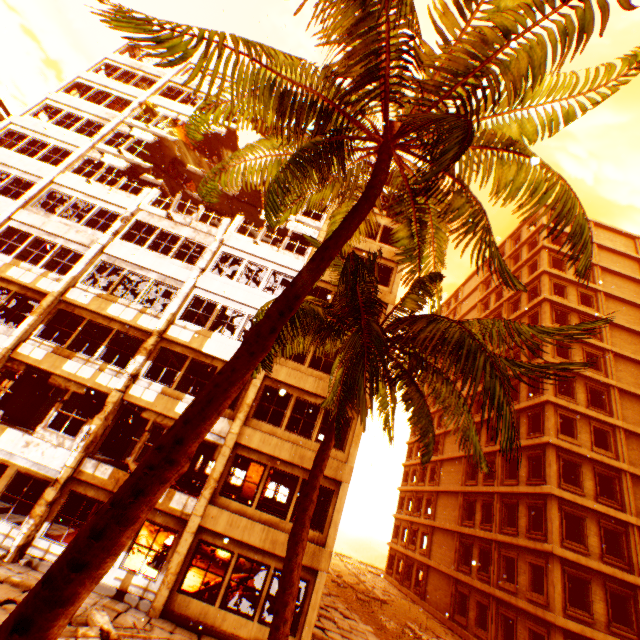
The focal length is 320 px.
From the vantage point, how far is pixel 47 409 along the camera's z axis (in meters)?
16.4

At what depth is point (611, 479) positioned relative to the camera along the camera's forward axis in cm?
2072

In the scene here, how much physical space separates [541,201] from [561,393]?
1128 inches

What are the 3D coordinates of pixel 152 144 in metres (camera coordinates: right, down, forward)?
(-11.22, -11.76, 21.44)

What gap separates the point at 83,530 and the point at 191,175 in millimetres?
22987

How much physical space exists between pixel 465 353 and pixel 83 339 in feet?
73.0

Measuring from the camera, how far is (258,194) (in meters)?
21.1

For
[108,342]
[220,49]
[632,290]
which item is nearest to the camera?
[220,49]

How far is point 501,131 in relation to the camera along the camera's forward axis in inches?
221

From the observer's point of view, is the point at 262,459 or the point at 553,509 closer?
the point at 262,459

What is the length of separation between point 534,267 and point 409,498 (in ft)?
96.5

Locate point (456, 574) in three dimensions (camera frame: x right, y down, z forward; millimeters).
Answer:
(10557, 19684, 24750)

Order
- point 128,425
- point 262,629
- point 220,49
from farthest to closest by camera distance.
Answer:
point 128,425
point 262,629
point 220,49

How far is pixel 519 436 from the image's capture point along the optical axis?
24031 mm

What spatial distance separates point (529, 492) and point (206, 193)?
25677 mm

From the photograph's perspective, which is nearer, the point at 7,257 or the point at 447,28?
the point at 447,28

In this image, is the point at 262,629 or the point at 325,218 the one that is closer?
the point at 262,629

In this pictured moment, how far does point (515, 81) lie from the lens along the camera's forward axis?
12.9 ft

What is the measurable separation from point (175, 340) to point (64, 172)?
12677mm

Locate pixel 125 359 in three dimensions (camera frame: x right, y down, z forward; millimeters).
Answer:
(-13039, 2648, 21453)

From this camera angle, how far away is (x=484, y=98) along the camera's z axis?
4.39 metres

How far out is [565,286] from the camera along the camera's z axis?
2788 centimetres

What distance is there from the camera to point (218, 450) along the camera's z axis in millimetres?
12883
